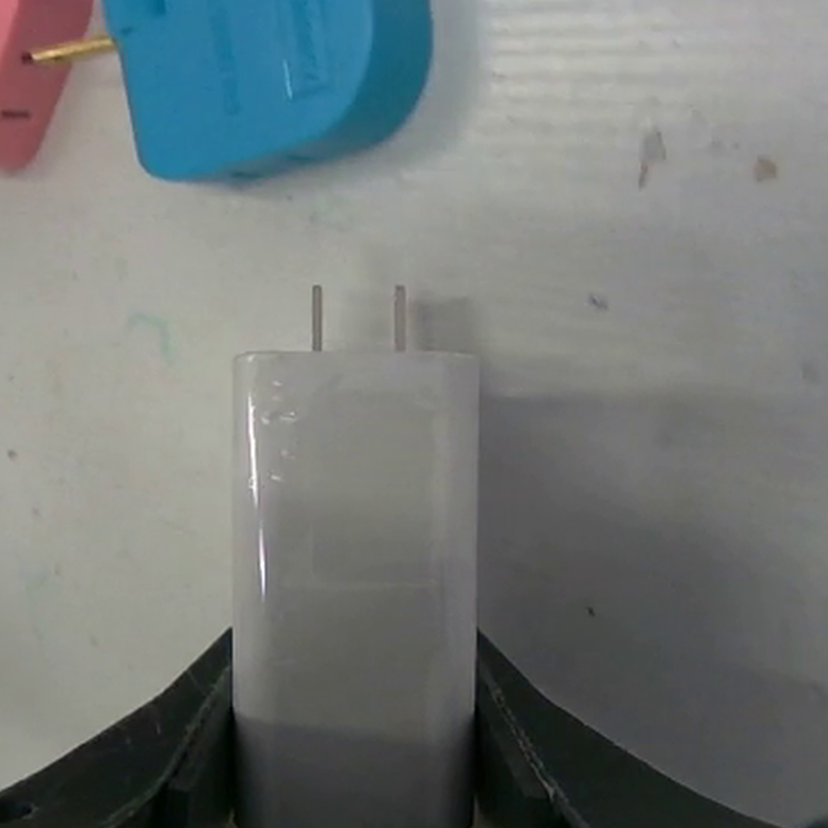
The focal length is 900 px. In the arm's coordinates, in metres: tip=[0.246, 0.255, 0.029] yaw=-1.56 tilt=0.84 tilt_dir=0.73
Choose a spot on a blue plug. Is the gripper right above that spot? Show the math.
Blue plug: pixel (258, 78)
Where the gripper would land: (420, 613)
Error right in the picture ≈ -0.018 m
Error up in the picture ≈ 0.088 m
Picture right, in the arm's axes = (cos(yaw), sin(yaw)) = (cos(-1.56), sin(-1.56)) = (0.011, -1.000)
Picture up, in the arm's axes = (-sin(yaw), cos(yaw)) = (1.000, 0.011)
Move = error right × picture right + error up × picture up = -0.018 × (0.011, -1.000) + 0.088 × (1.000, 0.011) = (0.088, 0.019) m
New position = tip + move = (0.246, 0.255) + (0.088, 0.019) = (0.334, 0.274) m
Length of the move = √(0.088² + 0.019²) = 0.090 m
Lined up (within 0.02 m)? 0.090 ≥ 0.02, so no
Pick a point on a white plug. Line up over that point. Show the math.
White plug: pixel (354, 443)
Where the gripper would land: (420, 613)
Error right in the picture ≈ 0.018 m (as if seen from straight overhead; perspective puts the point's pixel left of the landing spot)
Error up in the picture ≈ 0.039 m
Picture right, in the arm's axes = (cos(yaw), sin(yaw)) = (cos(-1.56), sin(-1.56)) = (0.011, -1.000)
Picture up, in the arm's axes = (-sin(yaw), cos(yaw)) = (1.000, 0.011)
Move = error right × picture right + error up × picture up = 0.018 × (0.011, -1.000) + 0.039 × (1.000, 0.011) = (0.039, -0.018) m
New position = tip + move = (0.246, 0.255) + (0.039, -0.018) = (0.285, 0.237) m
Length of the move = √(0.039² + (-0.018)²) = 0.043 m
Lined up before the move (within 0.02 m)? 0.043 ≥ 0.02, so no
